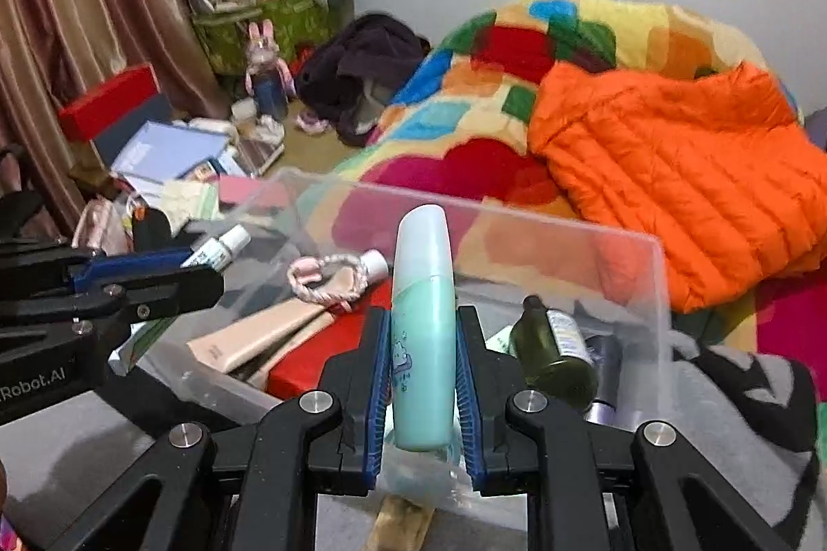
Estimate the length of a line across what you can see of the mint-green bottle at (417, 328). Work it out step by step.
Actual size ≈ 1.7 cm
Edge pixels: (390, 329), (455, 328)
Apparent size = √((455 − 390)² + (329 − 328)²) = 65 px
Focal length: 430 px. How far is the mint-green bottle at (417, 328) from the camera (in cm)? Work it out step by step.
Distance = focal length × actual size ÷ apparent size = 430 × 1.7 ÷ 65 = 11.2 cm
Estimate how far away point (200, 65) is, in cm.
168.6
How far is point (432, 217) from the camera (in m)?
0.132
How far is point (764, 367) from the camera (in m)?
0.208
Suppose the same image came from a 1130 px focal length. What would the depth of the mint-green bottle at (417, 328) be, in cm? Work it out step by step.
Distance = focal length × actual size ÷ apparent size = 1130 × 1.7 ÷ 65 = 29.6 cm
